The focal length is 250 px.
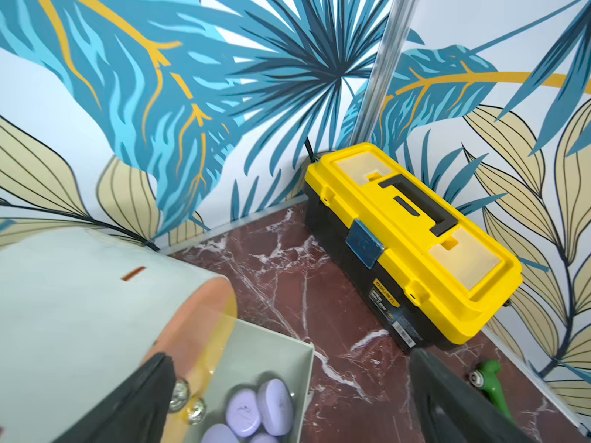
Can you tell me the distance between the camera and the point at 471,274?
34.8cm

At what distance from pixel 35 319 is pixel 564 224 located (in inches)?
25.67

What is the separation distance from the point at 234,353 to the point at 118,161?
0.324m

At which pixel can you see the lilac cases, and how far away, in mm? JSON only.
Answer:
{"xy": [263, 405], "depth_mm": 330}

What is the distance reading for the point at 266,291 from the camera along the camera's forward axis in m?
0.483

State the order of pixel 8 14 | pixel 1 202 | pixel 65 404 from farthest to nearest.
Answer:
pixel 1 202 > pixel 8 14 > pixel 65 404

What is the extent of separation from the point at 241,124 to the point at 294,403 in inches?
16.98

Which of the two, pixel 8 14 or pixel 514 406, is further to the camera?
pixel 514 406

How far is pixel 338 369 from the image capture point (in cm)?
41.5

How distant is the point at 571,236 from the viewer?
1.281 feet

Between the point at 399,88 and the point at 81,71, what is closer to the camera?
the point at 81,71

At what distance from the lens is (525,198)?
42.2 centimetres

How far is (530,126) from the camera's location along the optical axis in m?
0.389

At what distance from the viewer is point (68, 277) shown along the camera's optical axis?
208 mm

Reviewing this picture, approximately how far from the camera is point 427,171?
550 mm

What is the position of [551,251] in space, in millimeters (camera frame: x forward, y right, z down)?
(419, 423, 47)

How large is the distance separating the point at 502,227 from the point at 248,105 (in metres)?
0.509

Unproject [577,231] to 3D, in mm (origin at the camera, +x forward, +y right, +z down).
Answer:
(383, 426, 14)
